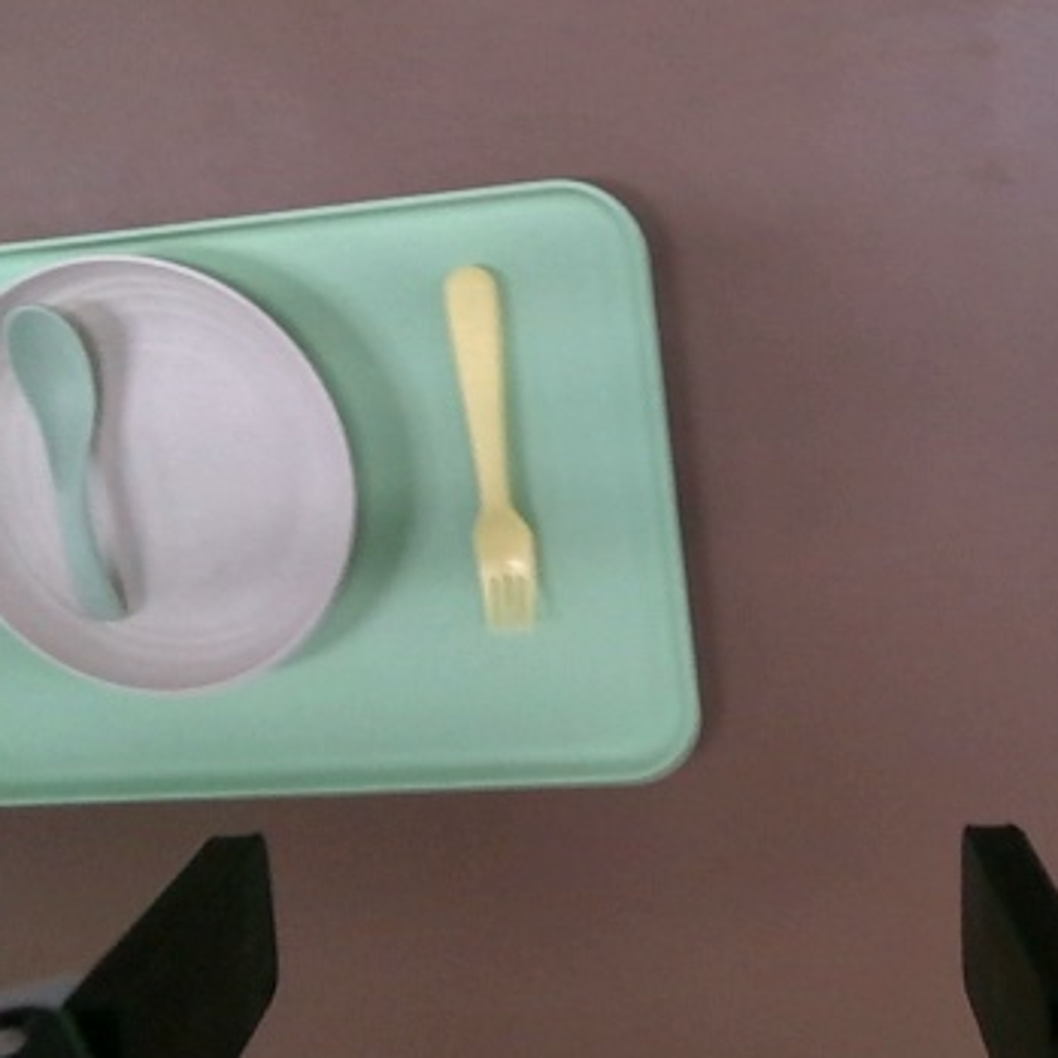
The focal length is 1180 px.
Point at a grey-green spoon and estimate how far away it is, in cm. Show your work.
Location: (65, 459)
Edges: (37, 307), (113, 613)
Apparent size = √((113 − 37)² + (613 − 307)²) = 315 px
True size ≈ 14.4 cm
Depth = focal length × true size ÷ apparent size = 1180 × 14.4 ÷ 315 = 53.9 cm
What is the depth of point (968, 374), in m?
0.479
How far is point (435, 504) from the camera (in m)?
0.516
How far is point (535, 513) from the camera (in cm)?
51.2
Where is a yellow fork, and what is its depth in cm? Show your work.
Location: (486, 441)
Edges: (465, 267), (516, 627)
Apparent size = √((516 − 465)² + (627 − 267)²) = 364 px
True size ≈ 16.0 cm
Depth = focal length × true size ÷ apparent size = 1180 × 16.0 ÷ 364 = 51.9 cm
